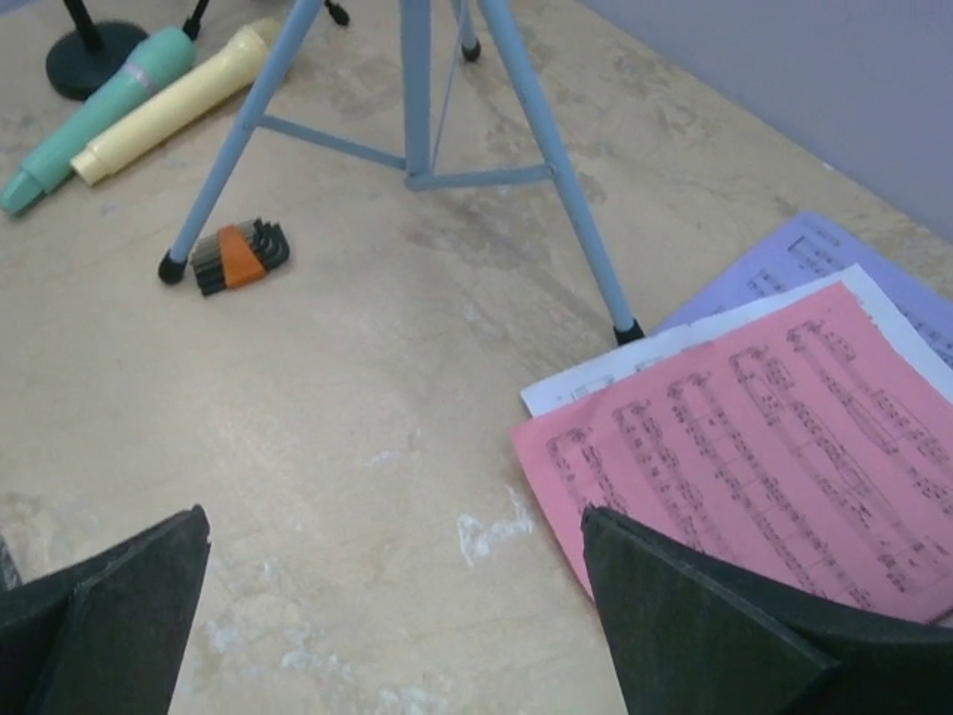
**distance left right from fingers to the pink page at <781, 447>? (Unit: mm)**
Right by 260 mm.

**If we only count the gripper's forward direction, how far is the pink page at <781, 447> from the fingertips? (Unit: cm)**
About 19.7 cm.

